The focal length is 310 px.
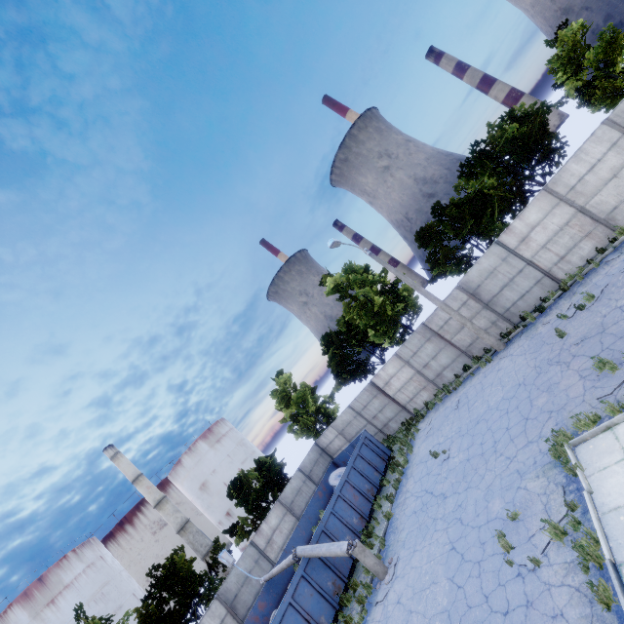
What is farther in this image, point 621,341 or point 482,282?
point 482,282

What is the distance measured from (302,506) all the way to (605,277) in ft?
70.7

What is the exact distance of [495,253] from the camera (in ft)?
52.3

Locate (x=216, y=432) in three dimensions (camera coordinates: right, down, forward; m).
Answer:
(-16.59, 21.01, 54.44)

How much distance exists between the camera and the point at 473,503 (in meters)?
9.99

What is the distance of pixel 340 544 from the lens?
12.0 meters

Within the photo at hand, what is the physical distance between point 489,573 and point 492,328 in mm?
12256

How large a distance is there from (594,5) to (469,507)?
96267mm

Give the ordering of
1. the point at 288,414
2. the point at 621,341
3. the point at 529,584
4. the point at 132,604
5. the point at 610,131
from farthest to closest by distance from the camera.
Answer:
the point at 132,604, the point at 288,414, the point at 610,131, the point at 621,341, the point at 529,584

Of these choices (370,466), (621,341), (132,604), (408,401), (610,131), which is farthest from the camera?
(132,604)

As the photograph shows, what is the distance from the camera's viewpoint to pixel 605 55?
15562mm

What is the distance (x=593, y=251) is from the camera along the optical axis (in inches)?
559

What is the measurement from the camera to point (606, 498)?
6.49 metres

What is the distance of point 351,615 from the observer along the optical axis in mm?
11367

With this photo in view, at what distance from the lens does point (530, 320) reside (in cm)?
1520

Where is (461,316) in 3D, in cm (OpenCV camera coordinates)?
(789, 23, 1645)

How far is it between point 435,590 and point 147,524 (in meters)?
84.1

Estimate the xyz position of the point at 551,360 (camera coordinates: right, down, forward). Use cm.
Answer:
(895, 180, 1166)

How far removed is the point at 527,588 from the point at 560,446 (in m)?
3.51

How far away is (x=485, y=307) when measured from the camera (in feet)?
55.4

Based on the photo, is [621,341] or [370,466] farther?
[370,466]

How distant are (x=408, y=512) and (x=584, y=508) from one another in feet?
26.0
